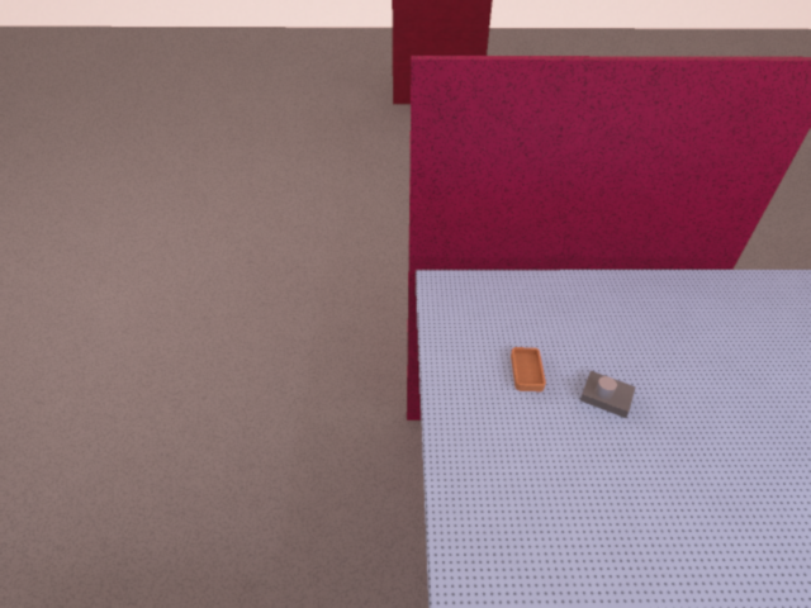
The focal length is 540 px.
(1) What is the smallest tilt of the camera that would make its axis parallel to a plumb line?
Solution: ~47 deg
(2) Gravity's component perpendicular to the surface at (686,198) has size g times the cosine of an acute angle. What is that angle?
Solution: ~90 deg
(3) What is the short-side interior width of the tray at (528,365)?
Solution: ~3.8 centimetres
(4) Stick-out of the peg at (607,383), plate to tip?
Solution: ~2.2 centimetres
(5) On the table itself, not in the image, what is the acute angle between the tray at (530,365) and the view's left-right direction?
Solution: ~88 deg
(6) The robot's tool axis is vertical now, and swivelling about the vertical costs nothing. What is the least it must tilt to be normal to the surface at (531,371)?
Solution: ~1 deg
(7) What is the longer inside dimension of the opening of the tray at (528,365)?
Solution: ~7.1 centimetres
